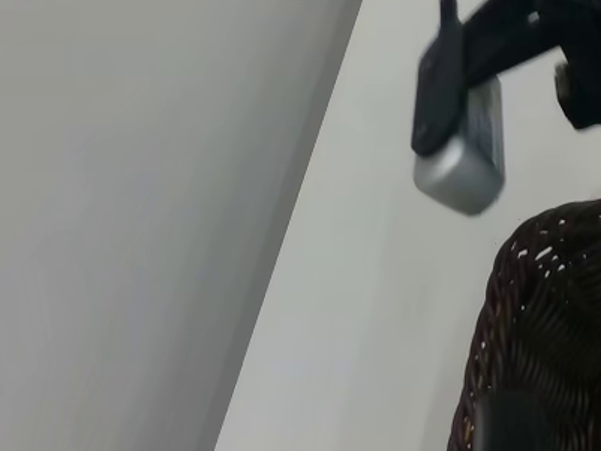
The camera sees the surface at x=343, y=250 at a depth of 59.3 cm.
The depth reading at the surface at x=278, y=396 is 57.0 cm.
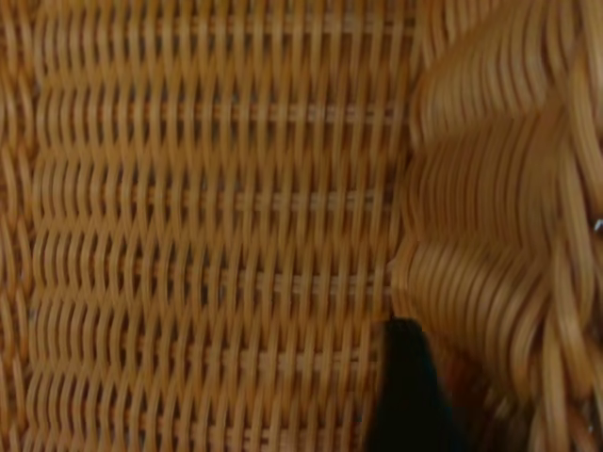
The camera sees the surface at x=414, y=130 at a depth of 15.3 cm.
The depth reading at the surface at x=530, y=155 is 9.5 cm.
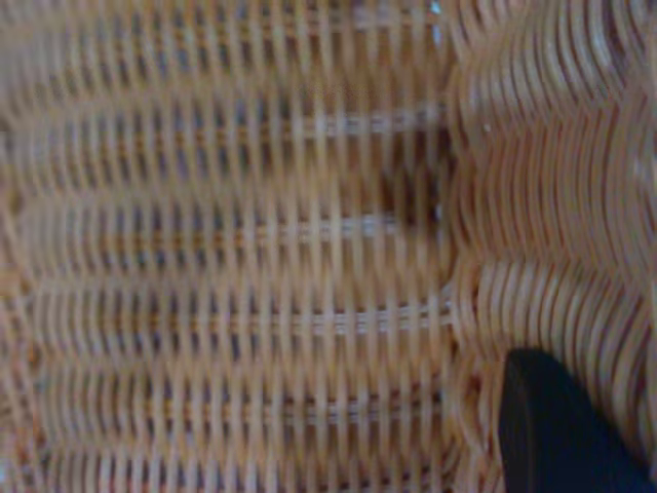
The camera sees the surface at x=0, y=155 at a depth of 18.2 cm.
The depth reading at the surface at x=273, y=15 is 16.1 cm.
